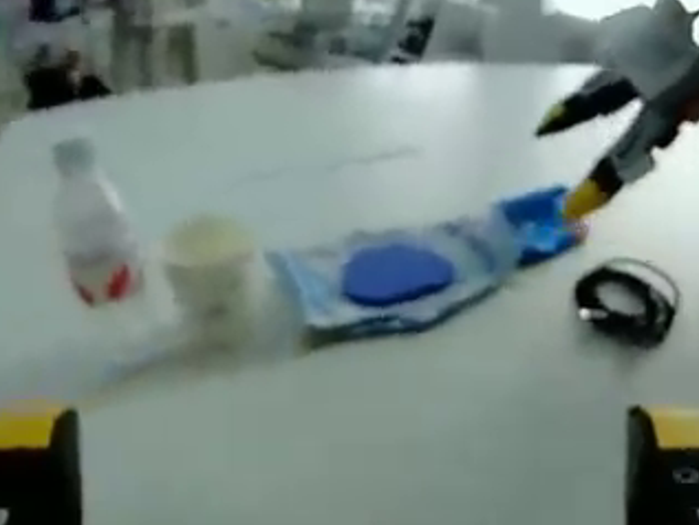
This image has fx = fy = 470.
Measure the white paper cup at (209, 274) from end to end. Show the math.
True size ≈ 9.6 cm
Edges: (209, 217), (209, 343)
Apparent size = 343 - 217 = 126 px
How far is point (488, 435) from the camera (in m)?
0.274
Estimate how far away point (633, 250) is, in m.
0.477
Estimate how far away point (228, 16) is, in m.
2.980
